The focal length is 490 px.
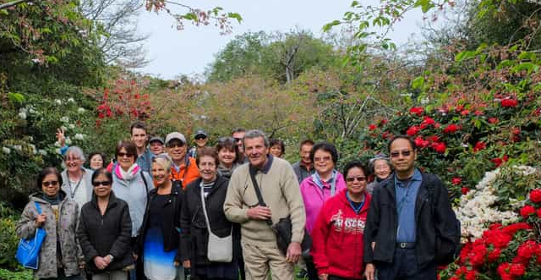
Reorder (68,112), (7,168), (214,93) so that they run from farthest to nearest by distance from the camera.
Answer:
(214,93) > (68,112) > (7,168)

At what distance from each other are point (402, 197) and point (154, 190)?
228cm

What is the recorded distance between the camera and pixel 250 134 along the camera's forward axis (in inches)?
157

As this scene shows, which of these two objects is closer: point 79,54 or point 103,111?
point 79,54

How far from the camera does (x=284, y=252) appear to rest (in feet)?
12.8

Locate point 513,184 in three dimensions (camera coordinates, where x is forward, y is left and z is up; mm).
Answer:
(5385, -2646, -490)

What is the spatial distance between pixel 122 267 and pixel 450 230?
2.70m

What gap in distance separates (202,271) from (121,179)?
4.47ft

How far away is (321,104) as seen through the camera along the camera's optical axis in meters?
11.7

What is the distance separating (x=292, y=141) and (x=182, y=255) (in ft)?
35.2

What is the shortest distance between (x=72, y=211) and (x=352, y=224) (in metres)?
2.48

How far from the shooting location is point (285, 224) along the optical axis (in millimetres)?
3881

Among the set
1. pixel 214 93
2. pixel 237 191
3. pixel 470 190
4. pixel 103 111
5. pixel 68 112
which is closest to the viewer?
pixel 237 191

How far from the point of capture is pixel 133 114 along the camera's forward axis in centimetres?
1418

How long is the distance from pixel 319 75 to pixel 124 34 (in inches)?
721

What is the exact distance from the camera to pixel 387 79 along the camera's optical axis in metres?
9.32

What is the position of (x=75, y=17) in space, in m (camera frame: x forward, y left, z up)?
(4.99, 2.02, 1.27)

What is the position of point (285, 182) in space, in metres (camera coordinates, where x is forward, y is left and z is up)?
(3.97, -0.12, -0.35)

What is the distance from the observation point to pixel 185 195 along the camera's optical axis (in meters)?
4.29

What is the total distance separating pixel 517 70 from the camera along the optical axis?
3.62 meters

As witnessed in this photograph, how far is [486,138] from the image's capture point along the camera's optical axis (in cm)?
537

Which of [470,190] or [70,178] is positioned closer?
[70,178]

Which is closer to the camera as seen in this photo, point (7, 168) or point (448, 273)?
point (448, 273)
